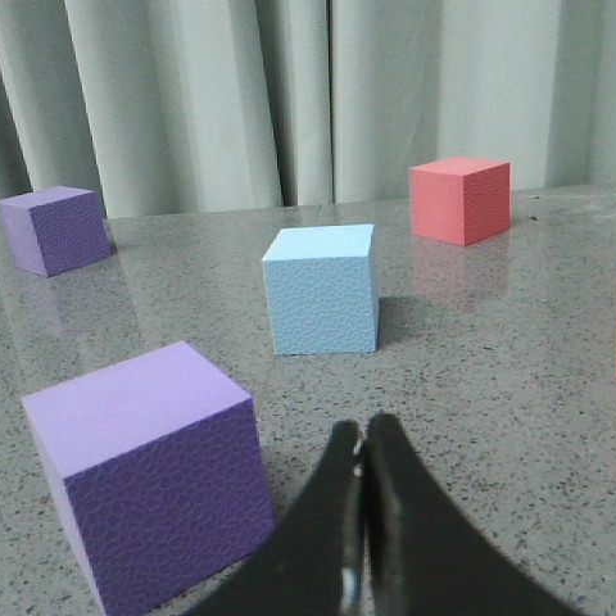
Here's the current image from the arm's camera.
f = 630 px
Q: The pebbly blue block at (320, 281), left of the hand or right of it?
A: Left
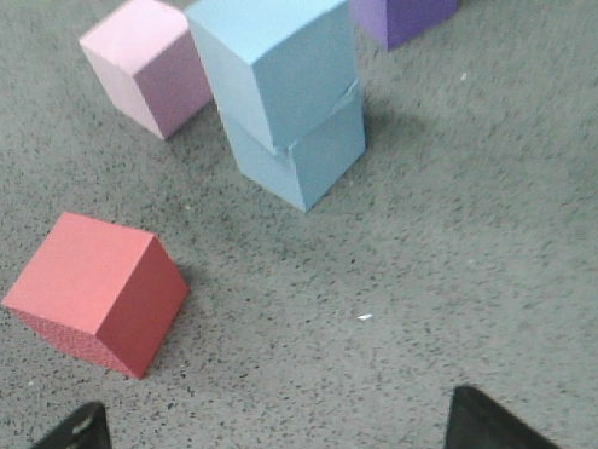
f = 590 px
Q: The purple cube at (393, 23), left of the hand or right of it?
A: Right
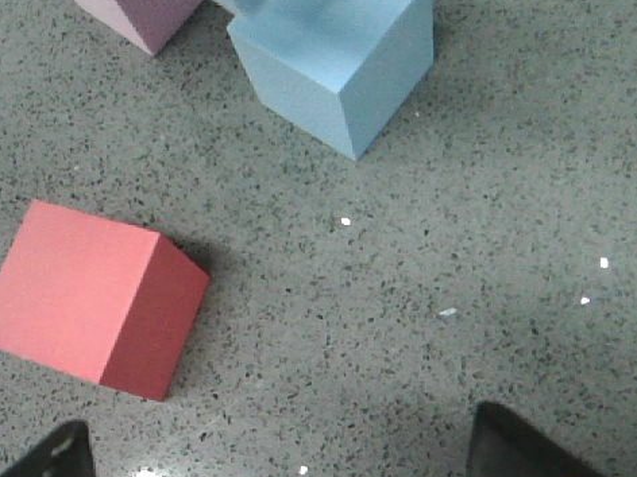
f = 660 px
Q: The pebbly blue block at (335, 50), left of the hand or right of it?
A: Right
